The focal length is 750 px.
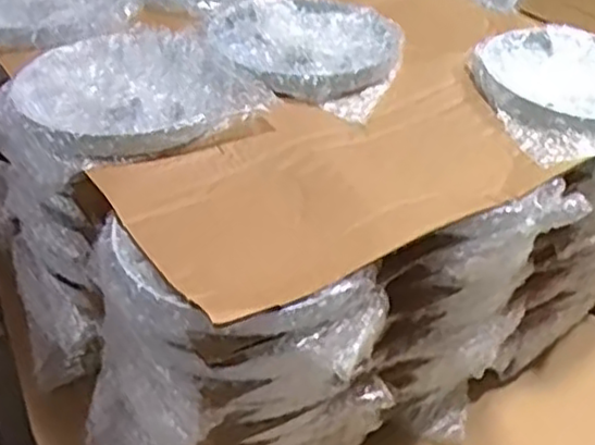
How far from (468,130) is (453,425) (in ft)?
0.663

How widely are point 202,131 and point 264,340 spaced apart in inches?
5.61

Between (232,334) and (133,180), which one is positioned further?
(133,180)

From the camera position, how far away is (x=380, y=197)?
0.422 m

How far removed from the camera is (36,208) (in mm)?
468

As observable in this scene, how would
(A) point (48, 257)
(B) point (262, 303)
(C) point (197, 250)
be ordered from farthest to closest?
(A) point (48, 257)
(C) point (197, 250)
(B) point (262, 303)

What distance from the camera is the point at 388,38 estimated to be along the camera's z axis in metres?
0.531

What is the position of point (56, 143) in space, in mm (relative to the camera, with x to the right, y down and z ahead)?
(-133, -44, 411)

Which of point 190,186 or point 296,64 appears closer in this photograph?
point 190,186

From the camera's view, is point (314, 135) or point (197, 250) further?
point (314, 135)

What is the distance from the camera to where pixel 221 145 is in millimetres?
448

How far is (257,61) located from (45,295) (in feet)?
0.712

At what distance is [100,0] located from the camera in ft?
1.855

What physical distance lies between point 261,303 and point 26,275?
275 millimetres

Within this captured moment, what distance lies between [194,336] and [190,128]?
5.27 inches

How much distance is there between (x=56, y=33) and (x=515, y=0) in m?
0.648

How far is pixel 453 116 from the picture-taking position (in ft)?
1.596

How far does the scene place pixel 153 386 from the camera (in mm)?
386

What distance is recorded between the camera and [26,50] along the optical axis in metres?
0.503

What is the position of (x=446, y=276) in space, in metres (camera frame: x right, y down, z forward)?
(0.086, 0.031, 0.430)

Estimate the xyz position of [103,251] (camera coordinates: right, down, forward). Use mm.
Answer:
(-98, 15, 378)

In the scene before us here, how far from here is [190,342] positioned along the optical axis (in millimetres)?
357

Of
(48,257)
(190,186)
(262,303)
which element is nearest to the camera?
(262,303)
